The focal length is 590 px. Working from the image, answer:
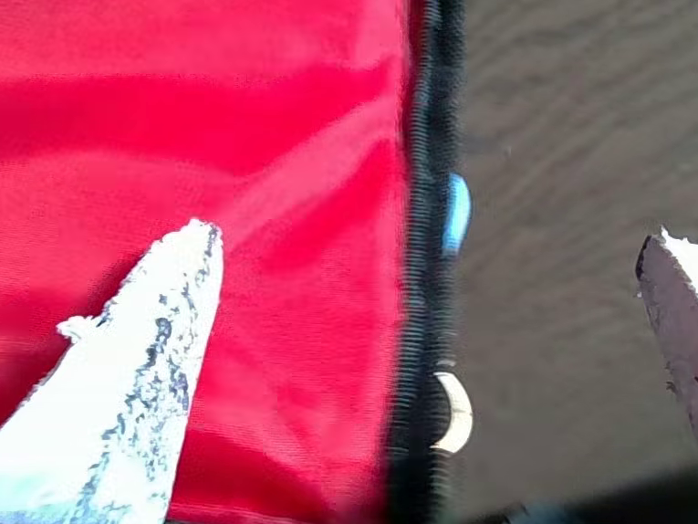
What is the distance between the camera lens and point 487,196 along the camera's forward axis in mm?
237

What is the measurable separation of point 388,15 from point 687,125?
0.450 ft

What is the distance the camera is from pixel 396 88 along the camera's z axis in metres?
0.150

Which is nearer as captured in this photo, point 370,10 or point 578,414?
point 370,10

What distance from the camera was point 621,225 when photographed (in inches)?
9.85

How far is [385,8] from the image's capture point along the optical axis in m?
0.154

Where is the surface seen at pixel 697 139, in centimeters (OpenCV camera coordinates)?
(13.6, -4.8, 22.5)

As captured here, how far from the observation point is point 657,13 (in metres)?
0.193

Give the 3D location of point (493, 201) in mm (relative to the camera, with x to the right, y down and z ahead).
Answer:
(59, -24, 238)

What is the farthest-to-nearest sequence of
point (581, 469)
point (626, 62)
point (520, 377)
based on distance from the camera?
point (581, 469) > point (520, 377) > point (626, 62)

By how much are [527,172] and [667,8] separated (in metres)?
0.071

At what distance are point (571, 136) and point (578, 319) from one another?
0.350 feet

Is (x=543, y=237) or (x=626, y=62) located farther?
(x=543, y=237)

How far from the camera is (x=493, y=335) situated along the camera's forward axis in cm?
29.2

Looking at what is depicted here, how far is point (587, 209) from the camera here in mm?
244

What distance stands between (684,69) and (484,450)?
24.8cm

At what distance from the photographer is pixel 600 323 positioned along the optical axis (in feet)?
0.959

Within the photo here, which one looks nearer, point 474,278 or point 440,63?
point 440,63

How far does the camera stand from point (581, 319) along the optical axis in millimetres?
289

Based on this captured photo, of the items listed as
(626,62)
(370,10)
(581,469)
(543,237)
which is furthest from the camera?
(581,469)

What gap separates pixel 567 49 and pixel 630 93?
0.032m

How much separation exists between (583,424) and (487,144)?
216 millimetres

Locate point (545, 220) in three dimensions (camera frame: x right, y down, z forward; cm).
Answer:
(8.3, -1.7, 24.6)
